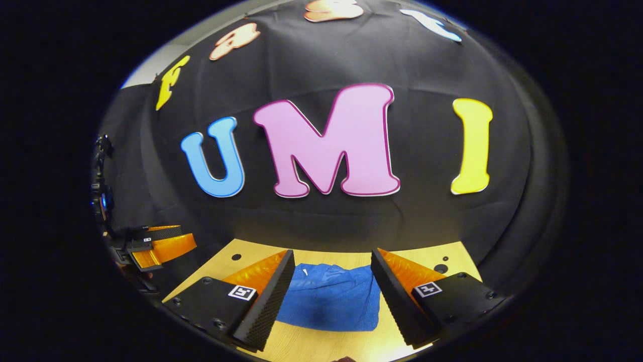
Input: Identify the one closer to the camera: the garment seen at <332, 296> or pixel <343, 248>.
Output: The garment seen at <332, 296>
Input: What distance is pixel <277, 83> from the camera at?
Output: 32.1 cm
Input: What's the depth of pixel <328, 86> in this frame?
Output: 30.2 cm
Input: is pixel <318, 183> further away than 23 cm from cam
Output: Yes
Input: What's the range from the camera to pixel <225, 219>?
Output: 65.4 cm
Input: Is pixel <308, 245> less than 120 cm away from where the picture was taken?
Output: Yes
